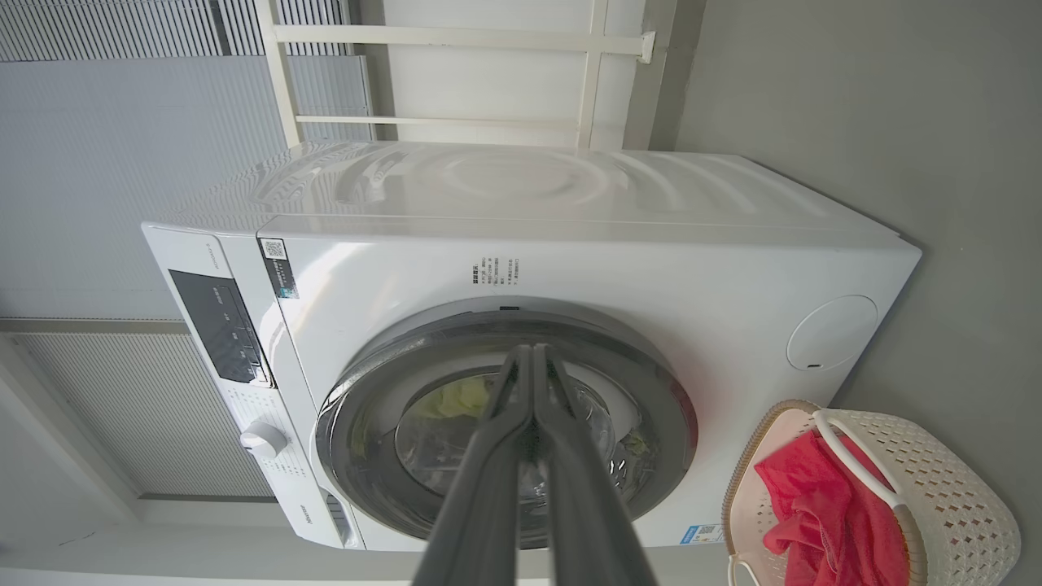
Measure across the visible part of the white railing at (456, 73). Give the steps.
Actual size ≈ 71.2 cm
Endpoints: (270, 73), (598, 73)
Apparent size = 598 - 270 = 328 px
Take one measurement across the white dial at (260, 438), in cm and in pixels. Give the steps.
Actual size ≈ 5.1 cm
Endpoints: (248, 426), (277, 454)
Apparent size = sqrt((277 - 248)^2 + (454 - 426)^2) = 40 px
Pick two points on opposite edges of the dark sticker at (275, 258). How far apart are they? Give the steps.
Actual size ≈ 5.9 cm
Endpoints: (269, 238), (287, 297)
Apparent size = sqrt((287 - 269)^2 + (297 - 238)^2) = 62 px
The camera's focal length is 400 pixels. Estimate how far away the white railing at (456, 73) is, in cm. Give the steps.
Depth = focal length * actual size / apparent size = 400 * 71.2 / 328 = 86.8 cm
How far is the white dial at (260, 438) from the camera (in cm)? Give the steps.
Depth = focal length * actual size / apparent size = 400 * 5.1 / 40 = 51.0 cm
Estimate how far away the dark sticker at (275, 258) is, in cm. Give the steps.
Depth = focal length * actual size / apparent size = 400 * 5.9 / 62 = 38.1 cm
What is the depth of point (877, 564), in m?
0.332
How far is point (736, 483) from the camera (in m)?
0.510
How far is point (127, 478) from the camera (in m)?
1.559
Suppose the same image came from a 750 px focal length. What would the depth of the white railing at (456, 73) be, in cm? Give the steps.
Depth = focal length * actual size / apparent size = 750 * 71.2 / 328 = 162.8 cm
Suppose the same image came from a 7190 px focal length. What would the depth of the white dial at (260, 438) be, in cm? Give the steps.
Depth = focal length * actual size / apparent size = 7190 * 5.1 / 40 = 916.7 cm
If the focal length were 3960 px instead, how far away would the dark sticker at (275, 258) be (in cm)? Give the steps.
Depth = focal length * actual size / apparent size = 3960 * 5.9 / 62 = 376.8 cm
